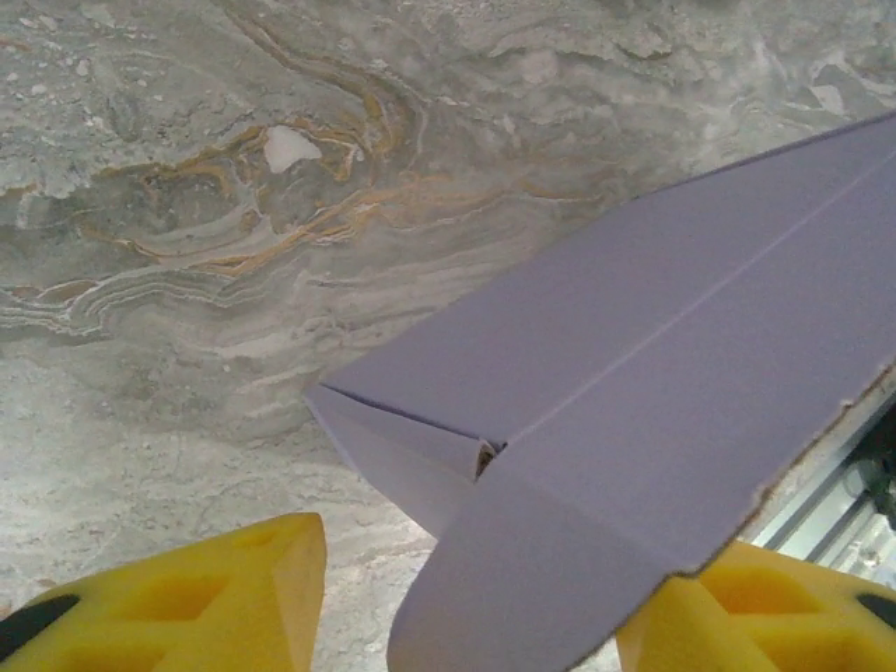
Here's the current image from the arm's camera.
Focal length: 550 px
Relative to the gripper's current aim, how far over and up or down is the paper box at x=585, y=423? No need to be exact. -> Right: 2cm, up: 2cm
